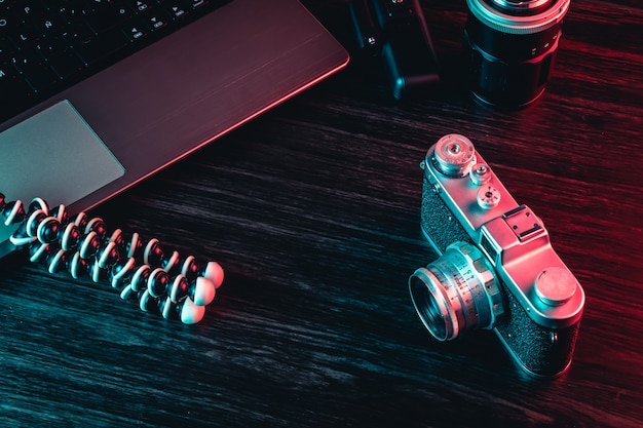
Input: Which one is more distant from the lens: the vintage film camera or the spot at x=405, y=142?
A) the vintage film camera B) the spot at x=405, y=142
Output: B)
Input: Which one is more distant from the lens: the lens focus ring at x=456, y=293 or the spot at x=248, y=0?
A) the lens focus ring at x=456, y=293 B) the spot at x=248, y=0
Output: B)
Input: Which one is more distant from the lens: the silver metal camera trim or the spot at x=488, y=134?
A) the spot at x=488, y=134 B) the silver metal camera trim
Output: A)
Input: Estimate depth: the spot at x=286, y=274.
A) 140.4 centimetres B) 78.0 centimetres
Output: B)
